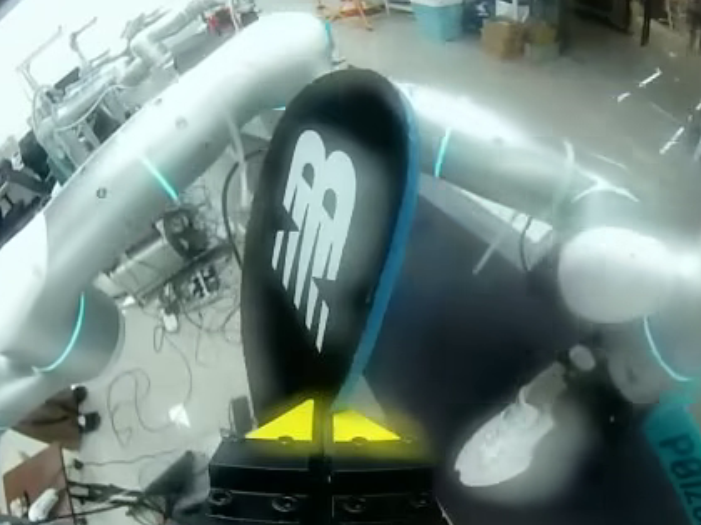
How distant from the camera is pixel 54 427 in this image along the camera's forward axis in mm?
1298

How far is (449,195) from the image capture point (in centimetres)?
79.4

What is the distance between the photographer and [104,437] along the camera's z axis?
4.791ft

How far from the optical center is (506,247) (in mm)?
721

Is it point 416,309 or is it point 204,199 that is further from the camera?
point 204,199

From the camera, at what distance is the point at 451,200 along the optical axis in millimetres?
801

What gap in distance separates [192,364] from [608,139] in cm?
307.5

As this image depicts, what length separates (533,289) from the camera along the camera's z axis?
68.6cm

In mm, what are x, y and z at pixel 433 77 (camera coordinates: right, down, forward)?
(755, -1649, 2778)

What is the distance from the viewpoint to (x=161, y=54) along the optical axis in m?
1.00

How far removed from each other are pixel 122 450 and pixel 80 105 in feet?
5.80

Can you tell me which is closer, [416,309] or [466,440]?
[466,440]

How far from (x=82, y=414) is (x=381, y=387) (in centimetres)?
200.1

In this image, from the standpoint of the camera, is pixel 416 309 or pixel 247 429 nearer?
pixel 416 309

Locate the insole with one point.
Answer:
(314,252)

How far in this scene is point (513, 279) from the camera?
0.71 meters

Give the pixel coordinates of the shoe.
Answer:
(513, 442)

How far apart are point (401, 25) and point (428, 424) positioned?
4627 mm

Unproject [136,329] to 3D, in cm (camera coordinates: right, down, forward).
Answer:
(-131.2, 40.4, 185.1)
